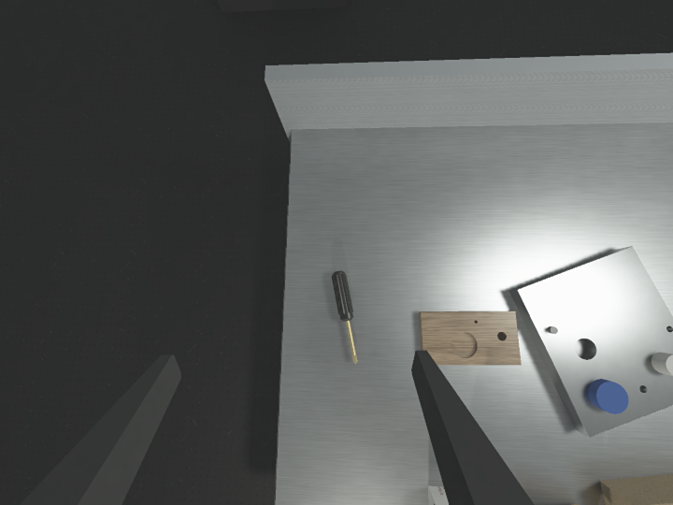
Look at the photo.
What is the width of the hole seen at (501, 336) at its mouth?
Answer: ~1.2 centimeters
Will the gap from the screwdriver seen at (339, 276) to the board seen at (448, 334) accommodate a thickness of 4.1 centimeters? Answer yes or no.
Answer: yes
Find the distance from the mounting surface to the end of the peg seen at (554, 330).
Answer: ~0.7 centimeters
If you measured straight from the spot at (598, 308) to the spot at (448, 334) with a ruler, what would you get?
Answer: ~18.9 centimeters
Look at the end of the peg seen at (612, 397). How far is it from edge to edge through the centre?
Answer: ~3.5 centimeters
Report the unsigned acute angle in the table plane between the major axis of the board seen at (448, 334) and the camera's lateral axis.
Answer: ~1 deg
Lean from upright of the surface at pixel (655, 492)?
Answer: ~0 deg
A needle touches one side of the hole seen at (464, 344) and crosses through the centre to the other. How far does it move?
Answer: ~3.4 centimeters
